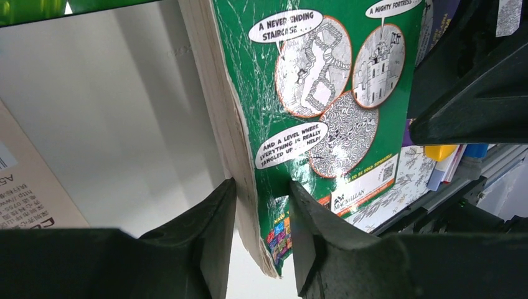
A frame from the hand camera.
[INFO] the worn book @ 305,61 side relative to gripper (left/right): Right
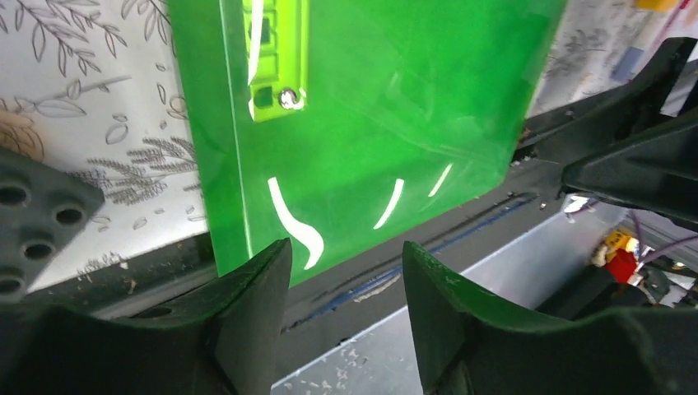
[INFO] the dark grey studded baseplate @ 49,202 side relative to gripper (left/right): Left
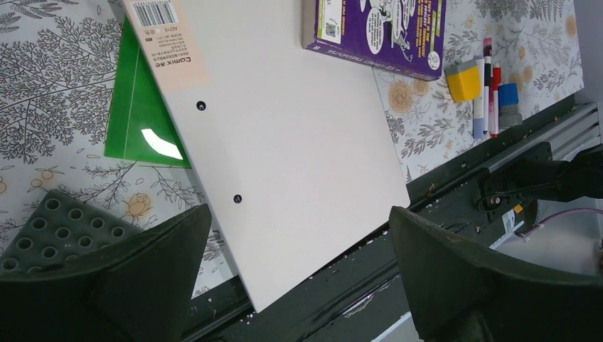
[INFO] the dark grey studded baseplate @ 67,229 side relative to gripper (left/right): Left
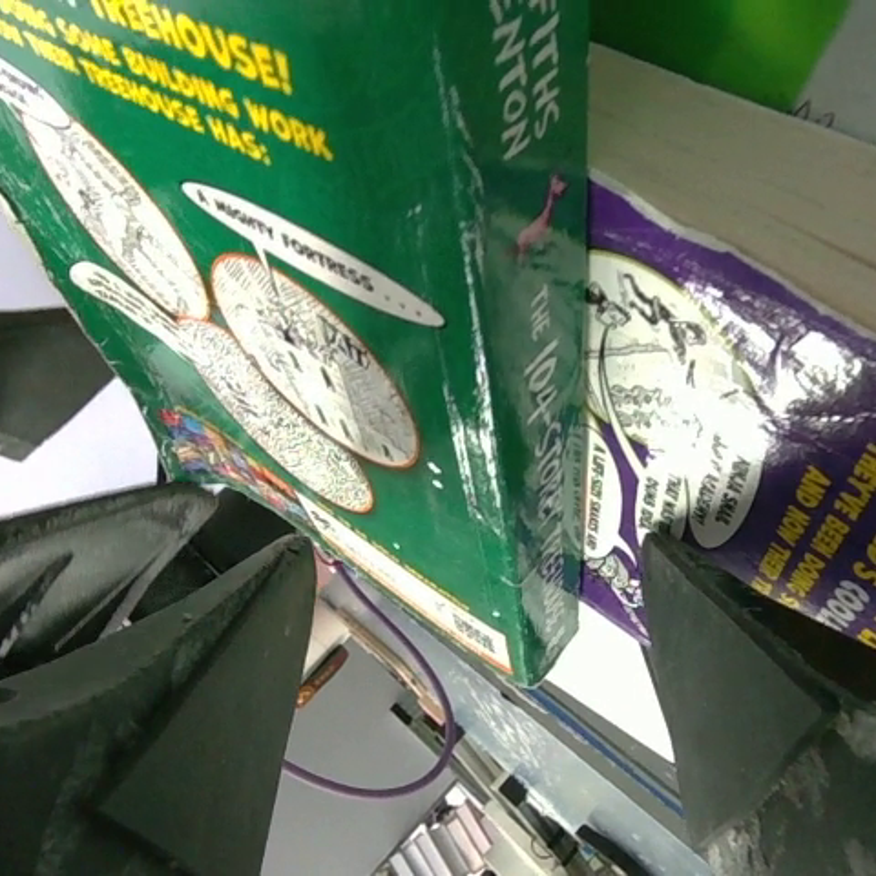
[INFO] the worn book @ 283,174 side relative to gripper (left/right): Left
